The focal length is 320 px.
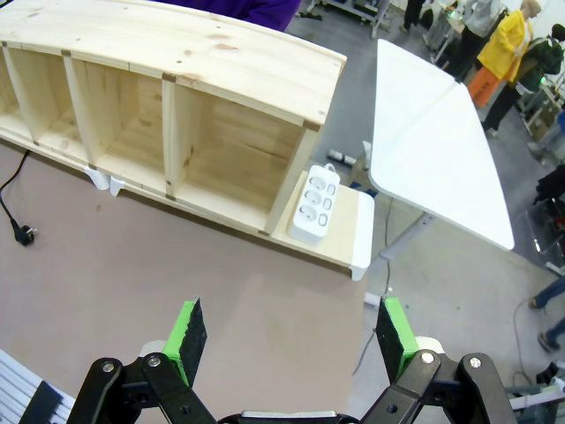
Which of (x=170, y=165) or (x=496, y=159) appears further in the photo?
(x=496, y=159)

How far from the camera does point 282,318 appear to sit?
0.579 metres

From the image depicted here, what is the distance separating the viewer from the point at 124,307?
0.509 m

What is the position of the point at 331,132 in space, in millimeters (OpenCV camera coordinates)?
(400, -708, 2562)

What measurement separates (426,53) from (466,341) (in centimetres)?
451.9

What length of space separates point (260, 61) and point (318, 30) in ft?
13.347

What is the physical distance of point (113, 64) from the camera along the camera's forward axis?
0.362 metres

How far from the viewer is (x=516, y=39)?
2.457m

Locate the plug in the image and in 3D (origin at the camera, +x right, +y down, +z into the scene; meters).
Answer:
(26,233), at (-0.507, 0.029, 0.491)

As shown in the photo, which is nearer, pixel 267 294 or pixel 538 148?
pixel 267 294

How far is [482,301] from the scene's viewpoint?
190.8 cm

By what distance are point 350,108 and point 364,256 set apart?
8.244 feet

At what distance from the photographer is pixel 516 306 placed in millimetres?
1973

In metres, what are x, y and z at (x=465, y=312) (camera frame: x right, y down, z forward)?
(1.204, 0.614, 1.818)

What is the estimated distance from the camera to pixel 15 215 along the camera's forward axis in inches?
20.53

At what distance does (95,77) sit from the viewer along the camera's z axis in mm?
447

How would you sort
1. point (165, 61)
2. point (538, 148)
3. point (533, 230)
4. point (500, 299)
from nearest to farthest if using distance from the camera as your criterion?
1. point (165, 61)
2. point (500, 299)
3. point (533, 230)
4. point (538, 148)

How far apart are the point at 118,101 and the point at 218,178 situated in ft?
0.866
